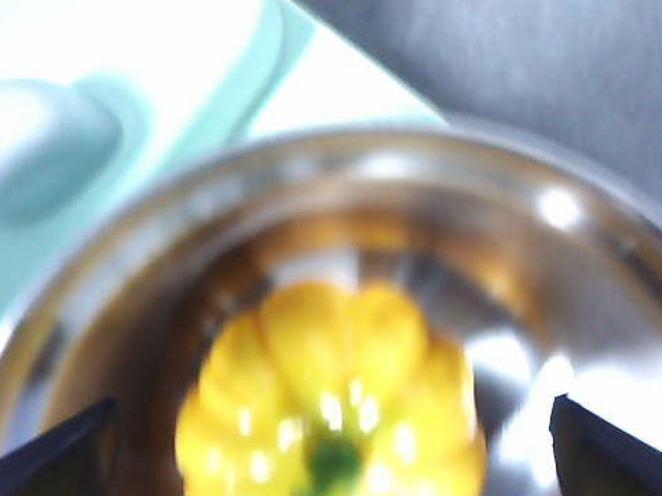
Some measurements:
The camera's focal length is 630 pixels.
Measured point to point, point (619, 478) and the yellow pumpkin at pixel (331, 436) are 6.5cm apart.
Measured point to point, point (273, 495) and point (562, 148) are 18.0cm apart.
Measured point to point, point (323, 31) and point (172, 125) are 6.4cm apart.
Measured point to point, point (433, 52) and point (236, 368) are 16.7cm apart.
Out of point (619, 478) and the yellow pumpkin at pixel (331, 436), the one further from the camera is the yellow pumpkin at pixel (331, 436).
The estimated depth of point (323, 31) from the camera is 20.2cm.
